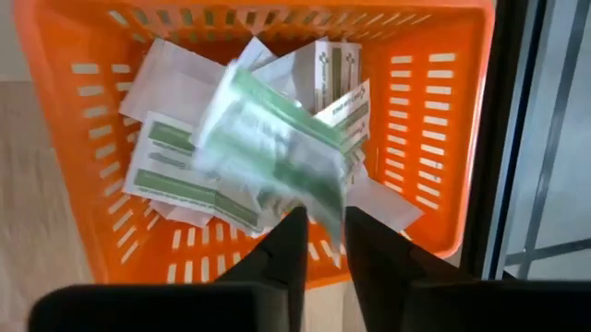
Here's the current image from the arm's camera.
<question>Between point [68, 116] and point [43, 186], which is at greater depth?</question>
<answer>Point [43, 186]</answer>
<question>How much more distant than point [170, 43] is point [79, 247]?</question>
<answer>4.1 cm</answer>
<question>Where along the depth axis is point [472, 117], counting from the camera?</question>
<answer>12.5 cm</answer>
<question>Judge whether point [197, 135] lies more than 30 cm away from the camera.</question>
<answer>No</answer>
